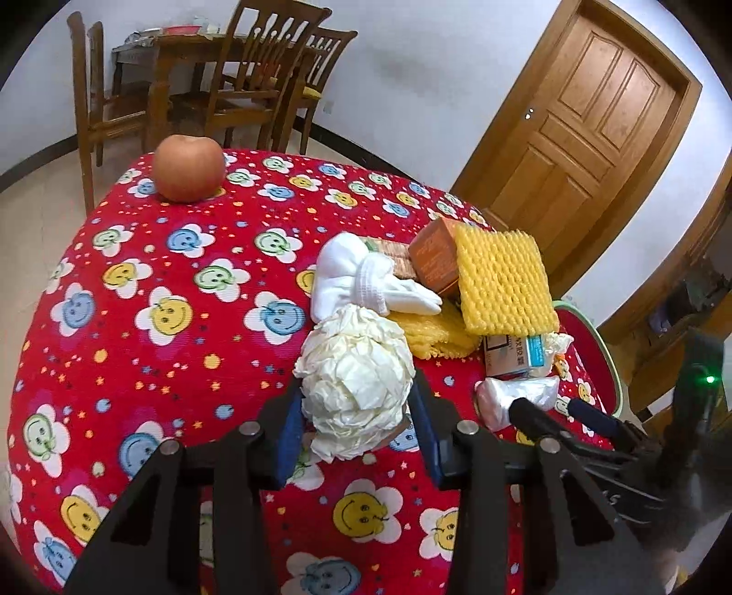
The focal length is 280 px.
the surface at (313,378) depth ... 9.7 centimeters
additional distance the surface at (385,168) beyond the surface at (472,411) ... 159.7 centimeters
the surface at (218,382) depth from viewpoint ... 13.5 centimeters
range to the surface at (470,149) ... 140.9 centimeters
estimated depth of the surface at (239,143) ... 147.8 centimeters
